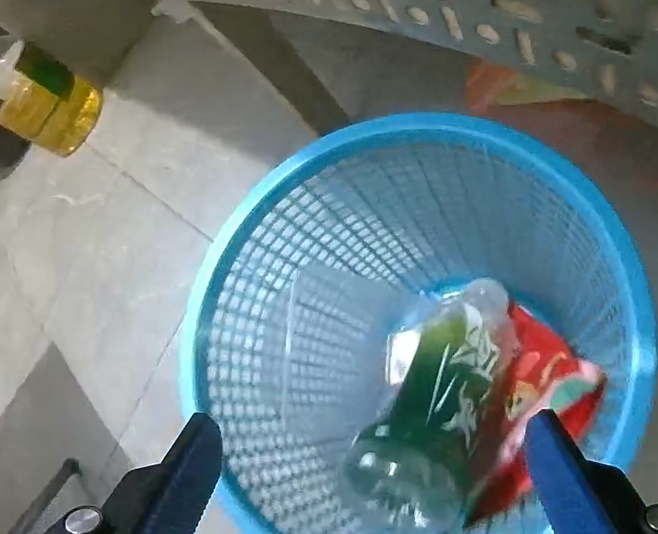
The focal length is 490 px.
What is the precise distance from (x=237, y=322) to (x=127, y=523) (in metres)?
0.246

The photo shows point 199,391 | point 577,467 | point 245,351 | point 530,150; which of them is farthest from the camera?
point 245,351

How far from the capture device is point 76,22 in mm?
744

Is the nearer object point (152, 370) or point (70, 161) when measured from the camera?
point (152, 370)

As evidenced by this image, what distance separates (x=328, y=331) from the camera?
0.364 meters

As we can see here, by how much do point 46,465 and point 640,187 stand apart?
87.9 centimetres

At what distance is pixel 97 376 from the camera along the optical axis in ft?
2.091

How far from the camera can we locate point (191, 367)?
274 mm

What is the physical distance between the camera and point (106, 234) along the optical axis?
0.711 metres

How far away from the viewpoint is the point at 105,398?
2.028ft

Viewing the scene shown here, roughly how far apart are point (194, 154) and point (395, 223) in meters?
0.400

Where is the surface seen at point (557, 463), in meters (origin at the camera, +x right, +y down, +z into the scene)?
(0.044, 0.038, 0.083)

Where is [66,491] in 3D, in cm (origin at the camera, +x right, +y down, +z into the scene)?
(-40.8, 33.1, 61.7)

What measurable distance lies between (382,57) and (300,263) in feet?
1.067

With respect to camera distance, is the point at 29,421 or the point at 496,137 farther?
the point at 29,421

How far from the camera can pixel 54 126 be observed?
31.70 inches

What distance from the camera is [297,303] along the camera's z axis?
35.1 cm

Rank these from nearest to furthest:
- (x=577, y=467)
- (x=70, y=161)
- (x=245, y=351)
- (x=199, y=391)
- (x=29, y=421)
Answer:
1. (x=577, y=467)
2. (x=199, y=391)
3. (x=245, y=351)
4. (x=29, y=421)
5. (x=70, y=161)

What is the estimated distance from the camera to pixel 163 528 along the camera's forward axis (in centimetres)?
7.4

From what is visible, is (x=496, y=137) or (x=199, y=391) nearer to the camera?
(x=496, y=137)

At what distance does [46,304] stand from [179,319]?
348 millimetres

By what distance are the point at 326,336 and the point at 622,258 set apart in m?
0.223

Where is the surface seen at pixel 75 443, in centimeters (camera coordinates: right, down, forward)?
(-38.2, 25.3, 62.9)
